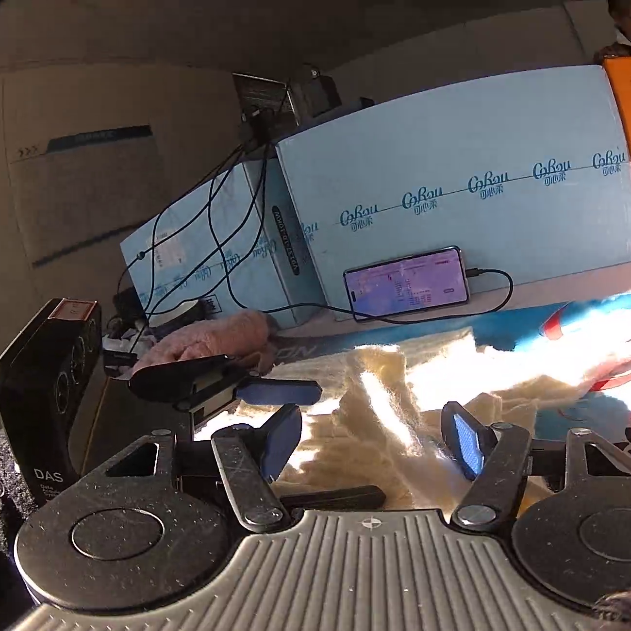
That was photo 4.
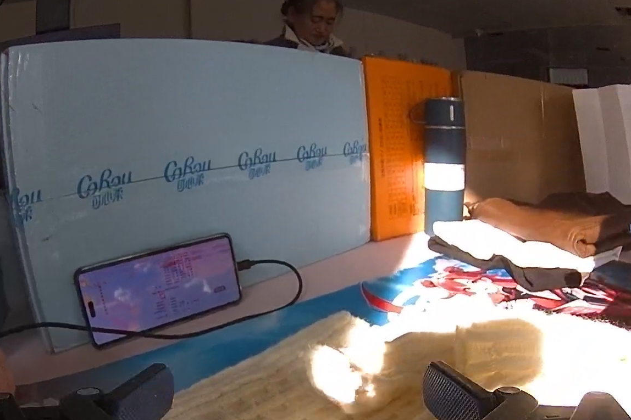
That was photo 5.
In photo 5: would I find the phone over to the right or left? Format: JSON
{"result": "left"}
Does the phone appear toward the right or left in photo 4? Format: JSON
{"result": "right"}
